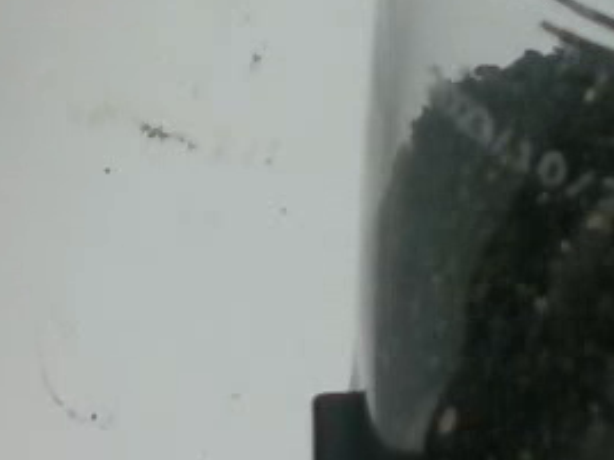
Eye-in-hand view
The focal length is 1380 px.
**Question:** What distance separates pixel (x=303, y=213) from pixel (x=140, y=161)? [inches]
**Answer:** 4.0 inches

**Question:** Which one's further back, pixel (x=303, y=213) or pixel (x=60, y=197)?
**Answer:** pixel (x=60, y=197)

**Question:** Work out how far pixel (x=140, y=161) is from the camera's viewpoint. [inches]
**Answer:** 21.9 inches

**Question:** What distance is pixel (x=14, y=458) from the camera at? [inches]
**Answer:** 22.9 inches

